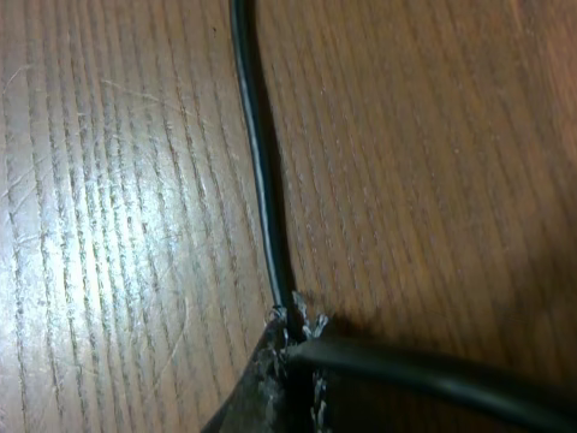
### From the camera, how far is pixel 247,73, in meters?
0.107

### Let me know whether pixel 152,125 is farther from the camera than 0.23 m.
Nope.

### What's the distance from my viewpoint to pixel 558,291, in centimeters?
9.4

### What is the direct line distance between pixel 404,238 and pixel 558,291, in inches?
1.5

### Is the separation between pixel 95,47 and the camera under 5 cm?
Nope.

